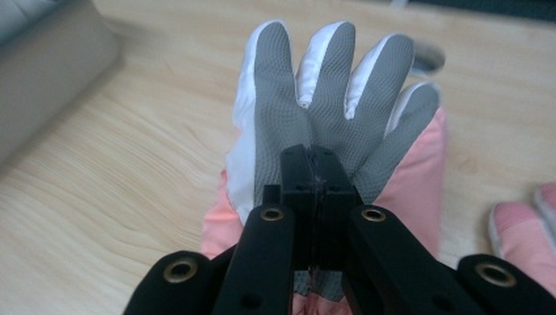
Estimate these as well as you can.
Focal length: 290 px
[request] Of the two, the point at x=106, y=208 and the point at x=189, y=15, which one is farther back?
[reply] point at x=189, y=15
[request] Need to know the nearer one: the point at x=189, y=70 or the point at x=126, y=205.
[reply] point at x=126, y=205
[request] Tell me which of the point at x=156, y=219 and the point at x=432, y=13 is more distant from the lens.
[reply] point at x=432, y=13
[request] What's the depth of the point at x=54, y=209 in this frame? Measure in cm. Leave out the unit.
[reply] 23.1
